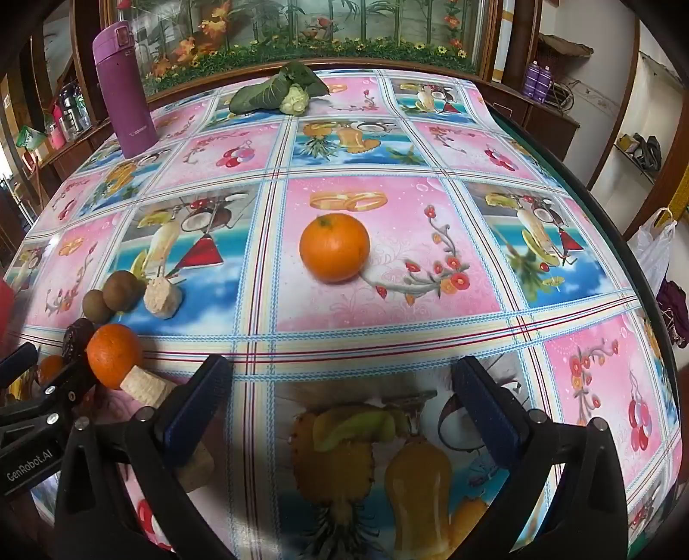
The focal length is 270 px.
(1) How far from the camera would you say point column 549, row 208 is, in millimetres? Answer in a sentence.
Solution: From the viewpoint of this photo, point column 549, row 208 is 196 mm away.
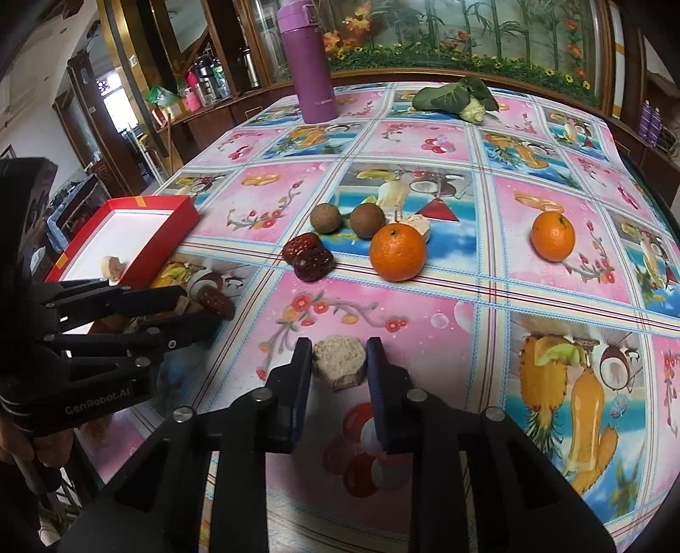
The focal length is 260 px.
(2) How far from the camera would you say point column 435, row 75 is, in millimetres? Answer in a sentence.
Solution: From the viewpoint of this photo, point column 435, row 75 is 830 mm away.
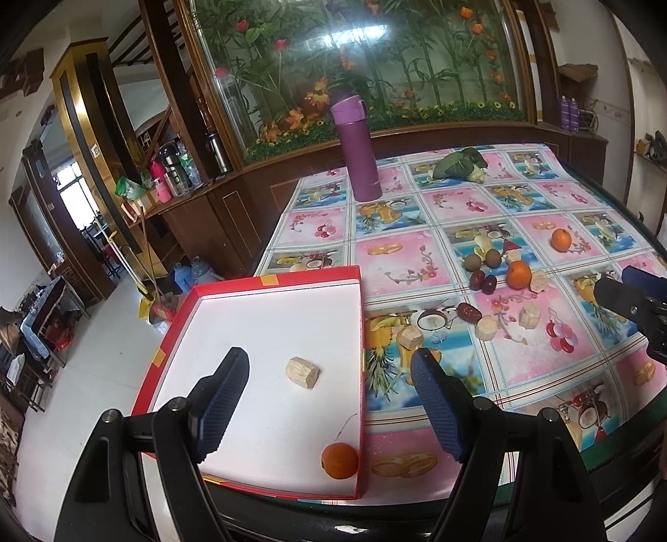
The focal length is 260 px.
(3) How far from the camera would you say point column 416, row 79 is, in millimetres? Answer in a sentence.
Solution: From the viewpoint of this photo, point column 416, row 79 is 1094 mm away.
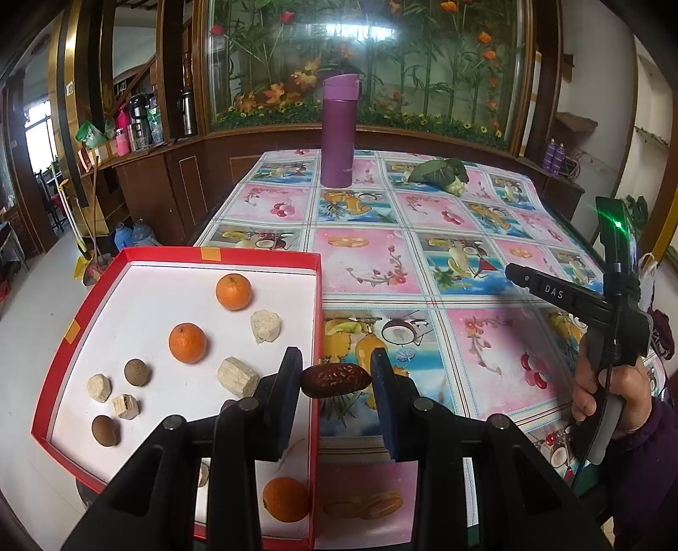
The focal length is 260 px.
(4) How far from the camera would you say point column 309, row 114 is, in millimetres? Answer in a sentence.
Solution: From the viewpoint of this photo, point column 309, row 114 is 1154 mm away.
